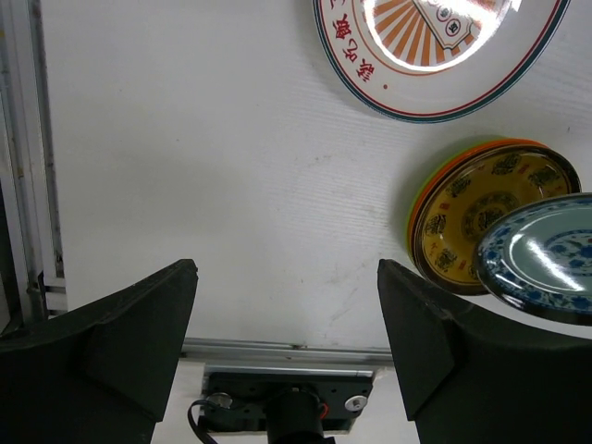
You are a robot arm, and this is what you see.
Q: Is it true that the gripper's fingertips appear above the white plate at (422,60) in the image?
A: No.
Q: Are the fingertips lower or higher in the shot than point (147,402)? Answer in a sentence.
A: The fingertips are higher in the shot.
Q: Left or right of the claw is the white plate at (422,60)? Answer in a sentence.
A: To bring the tool in line with the white plate at (422,60), nudge it right.
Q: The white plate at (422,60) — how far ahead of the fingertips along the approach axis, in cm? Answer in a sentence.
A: The forward distance from the fingertips along the tool axis to the white plate at (422,60) is 18.0 cm.
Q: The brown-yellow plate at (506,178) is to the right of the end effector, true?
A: Yes.
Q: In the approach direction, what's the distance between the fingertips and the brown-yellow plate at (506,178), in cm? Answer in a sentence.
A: The axial distance from the jaws to the brown-yellow plate at (506,178) is 14.5 cm.
